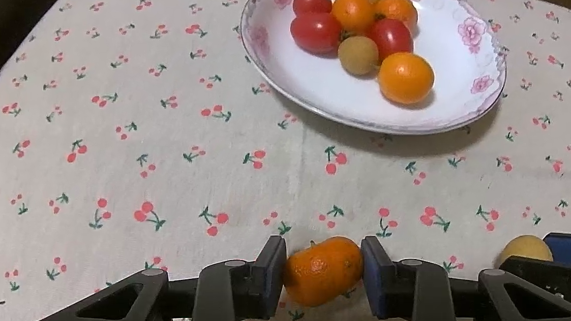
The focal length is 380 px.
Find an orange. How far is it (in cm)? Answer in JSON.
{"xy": [322, 271], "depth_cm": 13.8}
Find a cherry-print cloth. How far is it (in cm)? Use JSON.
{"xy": [130, 142], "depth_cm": 21.3}
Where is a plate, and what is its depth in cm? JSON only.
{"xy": [452, 39], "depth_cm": 28.5}
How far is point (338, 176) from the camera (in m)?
0.222
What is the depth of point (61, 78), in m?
0.230
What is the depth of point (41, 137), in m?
0.203
